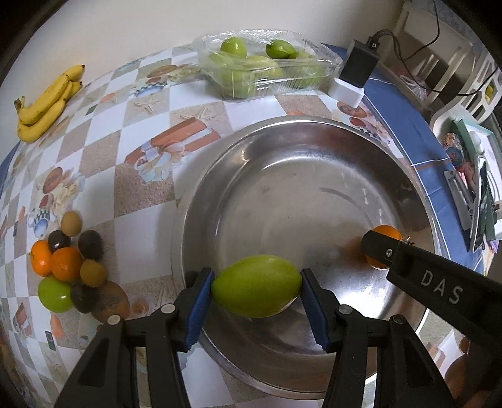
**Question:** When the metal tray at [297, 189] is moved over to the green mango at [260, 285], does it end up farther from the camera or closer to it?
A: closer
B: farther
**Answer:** A

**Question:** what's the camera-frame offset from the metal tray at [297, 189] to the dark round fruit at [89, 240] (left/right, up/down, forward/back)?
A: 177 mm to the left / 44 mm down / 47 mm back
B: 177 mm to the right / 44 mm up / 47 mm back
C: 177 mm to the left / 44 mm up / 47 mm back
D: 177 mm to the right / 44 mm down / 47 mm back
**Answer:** A

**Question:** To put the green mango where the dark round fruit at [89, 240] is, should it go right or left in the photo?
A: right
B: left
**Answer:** B

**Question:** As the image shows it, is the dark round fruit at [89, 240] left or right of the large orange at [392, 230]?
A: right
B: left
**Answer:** B

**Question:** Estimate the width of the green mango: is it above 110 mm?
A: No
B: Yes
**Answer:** A

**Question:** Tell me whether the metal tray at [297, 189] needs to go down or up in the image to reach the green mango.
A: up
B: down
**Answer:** B

